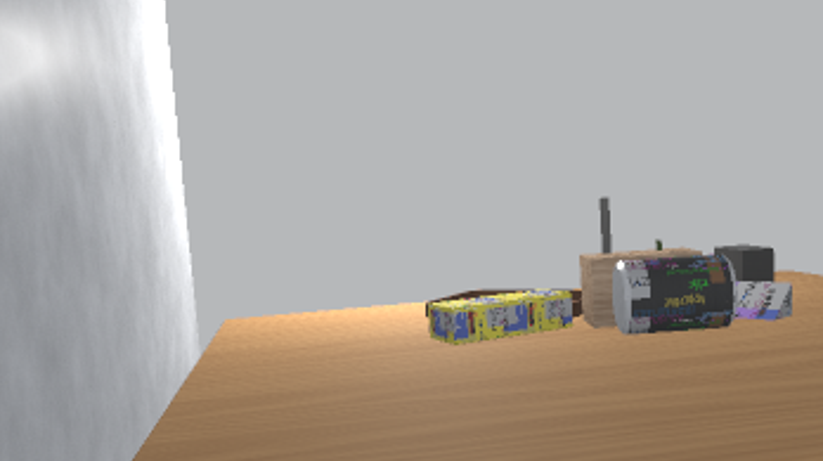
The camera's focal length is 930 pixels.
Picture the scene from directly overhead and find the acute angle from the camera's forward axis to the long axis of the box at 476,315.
About 67 deg

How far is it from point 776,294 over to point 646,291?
About 17.6 centimetres

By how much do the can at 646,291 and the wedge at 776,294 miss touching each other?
About 4.1 centimetres

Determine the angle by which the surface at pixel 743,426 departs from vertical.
About 90 deg

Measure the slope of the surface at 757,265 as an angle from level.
About 90 deg

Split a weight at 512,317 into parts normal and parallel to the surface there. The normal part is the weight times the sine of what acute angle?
About 0 deg

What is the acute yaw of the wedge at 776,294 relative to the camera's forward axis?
About 38 deg

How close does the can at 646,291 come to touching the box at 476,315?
About 5.3 centimetres

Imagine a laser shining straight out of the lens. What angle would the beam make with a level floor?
About 2 deg

